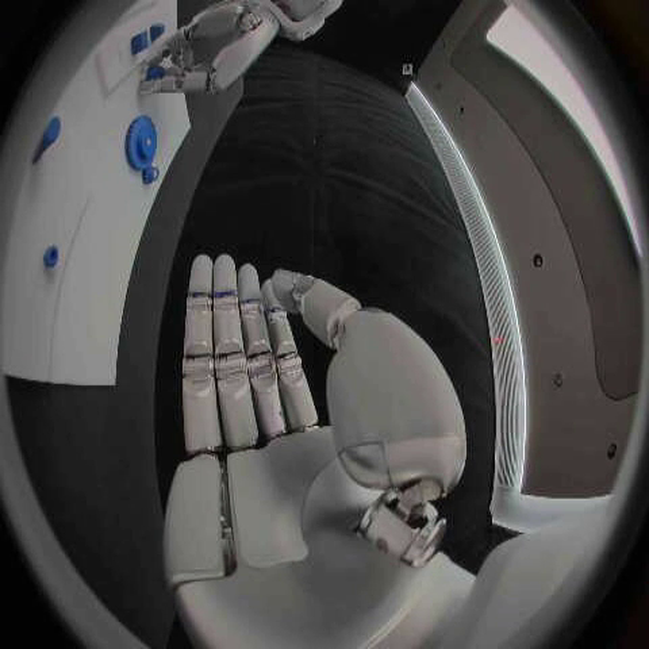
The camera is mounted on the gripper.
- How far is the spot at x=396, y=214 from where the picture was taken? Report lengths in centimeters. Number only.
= 98.1
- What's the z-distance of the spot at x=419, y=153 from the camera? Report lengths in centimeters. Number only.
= 133.8
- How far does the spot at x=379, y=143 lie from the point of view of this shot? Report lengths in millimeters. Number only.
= 1160
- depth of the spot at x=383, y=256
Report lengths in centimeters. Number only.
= 87.3
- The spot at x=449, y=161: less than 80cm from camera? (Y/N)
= N
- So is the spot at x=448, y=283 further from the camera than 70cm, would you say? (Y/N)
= Y
